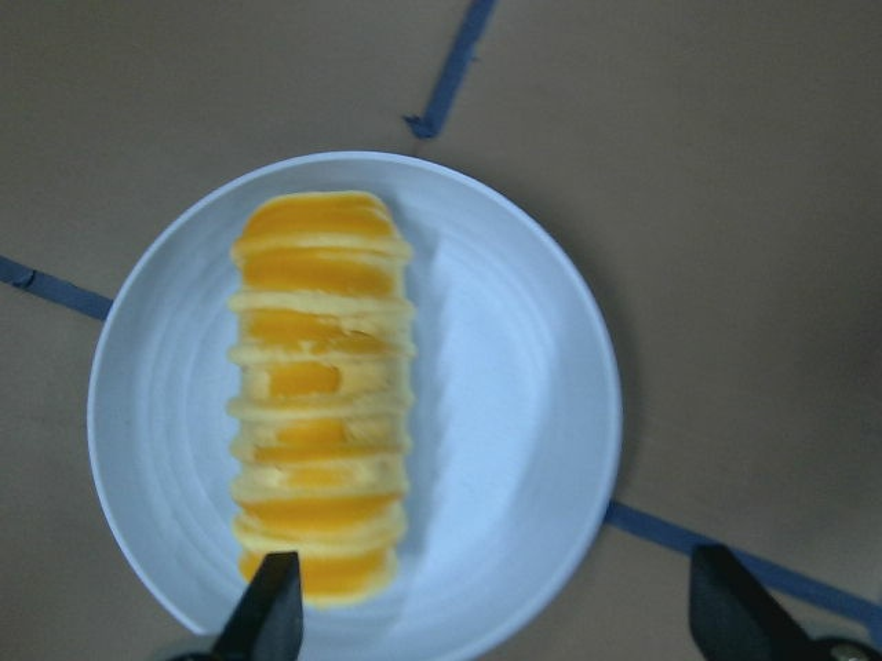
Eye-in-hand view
<question>What distance separates the tabletop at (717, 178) from the camera (metres)?</question>
<answer>The camera is 0.251 metres from the tabletop.</answer>
<question>Looking at the bread, how wide is it (metres)?</question>
<answer>About 0.063 metres, judging by the image.</answer>
<question>Quick one: depth of the bread (metres)?</question>
<answer>About 0.214 metres.</answer>
<question>How far from the bread at (319, 398) is the blue plate at (545, 413) (metres)?</question>
<answer>0.089 metres</answer>
